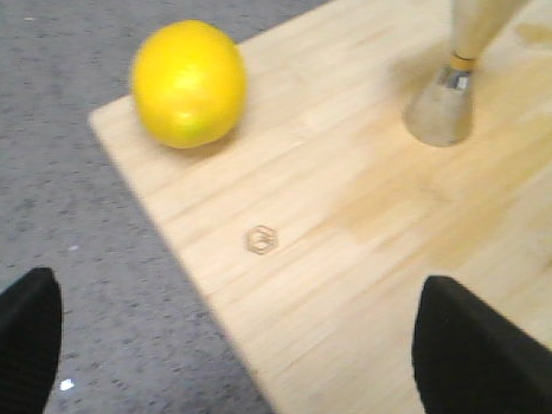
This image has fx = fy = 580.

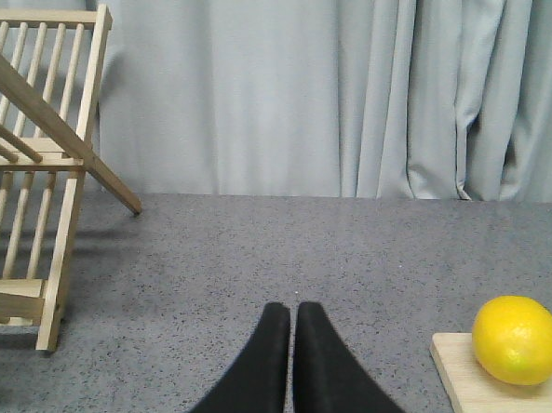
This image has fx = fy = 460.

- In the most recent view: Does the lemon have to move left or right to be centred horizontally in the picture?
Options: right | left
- left
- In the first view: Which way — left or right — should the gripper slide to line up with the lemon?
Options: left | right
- left
